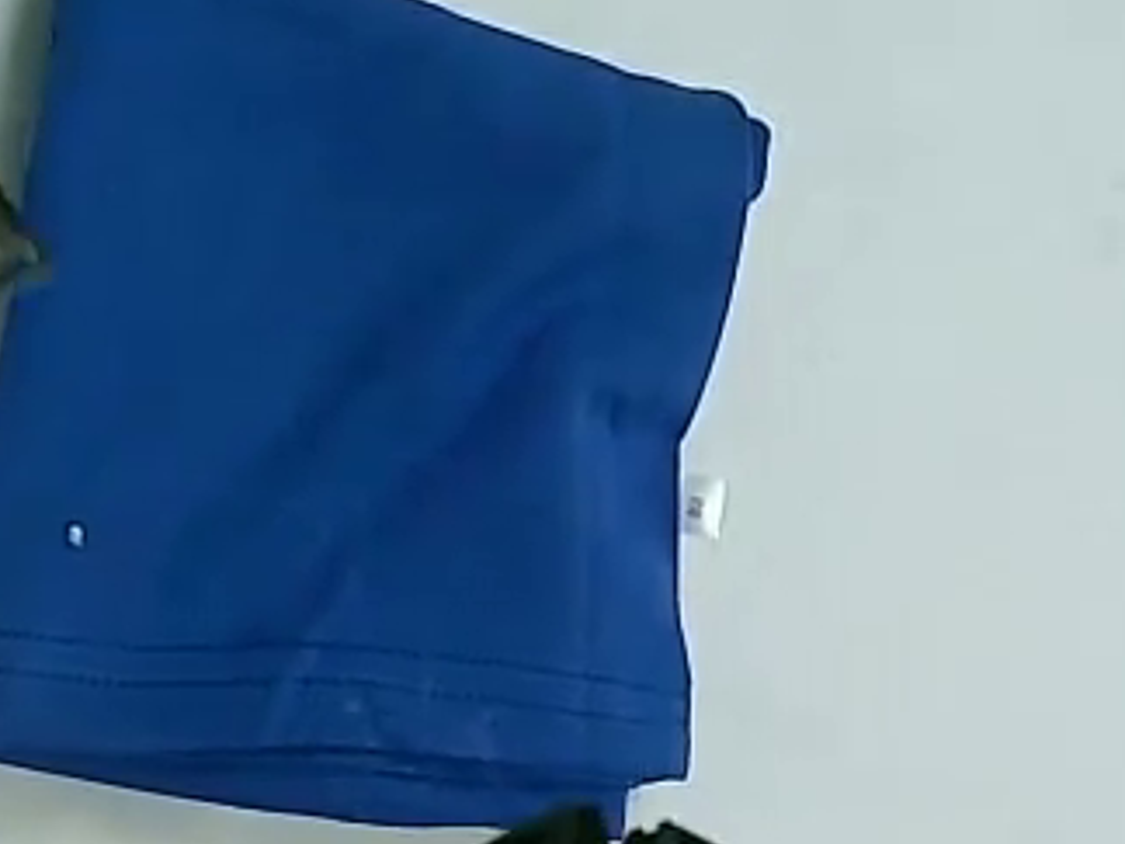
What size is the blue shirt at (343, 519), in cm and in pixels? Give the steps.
Actual size ~ 16.5 cm
Endpoints: (293, 813), (433, 6)
Size in pixels = sqrt((433 - 293)**2 + (813 - 6)**2) = 819 px
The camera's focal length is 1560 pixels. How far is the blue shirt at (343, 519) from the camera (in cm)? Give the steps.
Distance = focal length * actual size / size in pixels = 1560 * 16.5 / 819 = 31.4 cm
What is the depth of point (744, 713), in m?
0.356
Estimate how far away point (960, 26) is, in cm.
40.5
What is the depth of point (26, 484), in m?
0.275
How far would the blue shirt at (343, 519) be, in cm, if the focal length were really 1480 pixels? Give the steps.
Distance = focal length * actual size / size in pixels = 1480 * 16.5 / 819 = 29.8 cm
